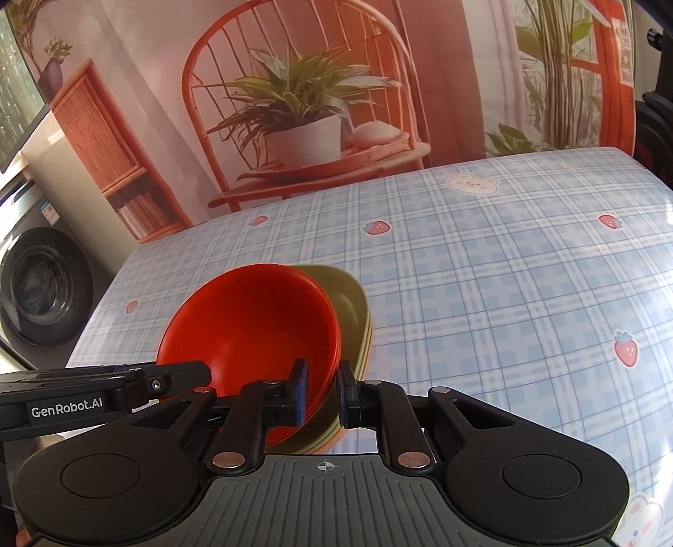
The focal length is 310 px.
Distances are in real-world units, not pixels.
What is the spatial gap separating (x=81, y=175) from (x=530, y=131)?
4.721ft

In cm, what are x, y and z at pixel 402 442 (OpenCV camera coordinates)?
(1.8, 3.3, 6.2)

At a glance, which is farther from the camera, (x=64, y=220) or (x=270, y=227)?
(x=64, y=220)

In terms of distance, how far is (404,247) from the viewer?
29.9cm

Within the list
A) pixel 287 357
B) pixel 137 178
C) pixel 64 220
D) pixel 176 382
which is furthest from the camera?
pixel 64 220

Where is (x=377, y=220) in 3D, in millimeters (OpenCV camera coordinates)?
(61, -83, 344)

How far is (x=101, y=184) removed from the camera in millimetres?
590

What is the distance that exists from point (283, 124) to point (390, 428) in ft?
1.806

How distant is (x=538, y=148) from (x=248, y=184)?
0.600 metres

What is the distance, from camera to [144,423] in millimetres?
68

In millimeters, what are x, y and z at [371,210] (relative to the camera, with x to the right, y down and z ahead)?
(58, -98, 361)

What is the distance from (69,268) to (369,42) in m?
1.347

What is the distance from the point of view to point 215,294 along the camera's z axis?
0.185 metres

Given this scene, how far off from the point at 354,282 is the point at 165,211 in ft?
1.998

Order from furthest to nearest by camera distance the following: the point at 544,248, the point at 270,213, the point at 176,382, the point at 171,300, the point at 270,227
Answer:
the point at 270,213 > the point at 270,227 > the point at 171,300 > the point at 544,248 > the point at 176,382

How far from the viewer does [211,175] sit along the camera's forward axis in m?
0.591

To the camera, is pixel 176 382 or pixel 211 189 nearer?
pixel 176 382

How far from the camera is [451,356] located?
209mm

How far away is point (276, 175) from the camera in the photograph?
1.915 ft

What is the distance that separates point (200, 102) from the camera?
46.3cm

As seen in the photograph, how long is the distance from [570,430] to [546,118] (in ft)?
1.882

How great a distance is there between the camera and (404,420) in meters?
0.072

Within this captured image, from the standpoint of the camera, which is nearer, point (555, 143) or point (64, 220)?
point (555, 143)
